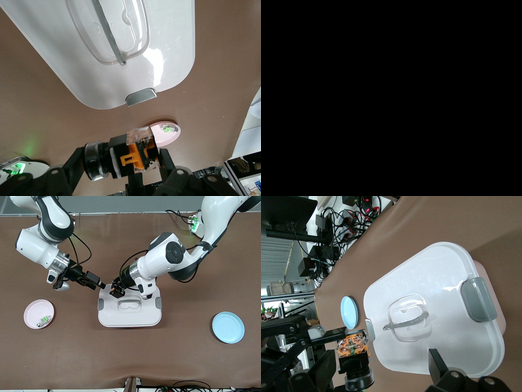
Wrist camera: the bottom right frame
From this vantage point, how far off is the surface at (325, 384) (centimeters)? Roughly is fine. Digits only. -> 13
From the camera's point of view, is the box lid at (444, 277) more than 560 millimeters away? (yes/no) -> no
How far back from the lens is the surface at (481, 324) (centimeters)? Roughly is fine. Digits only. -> 23
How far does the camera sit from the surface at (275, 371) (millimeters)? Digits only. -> 252
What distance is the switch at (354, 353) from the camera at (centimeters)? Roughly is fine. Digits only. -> 25
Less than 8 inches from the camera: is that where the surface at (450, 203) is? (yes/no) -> no
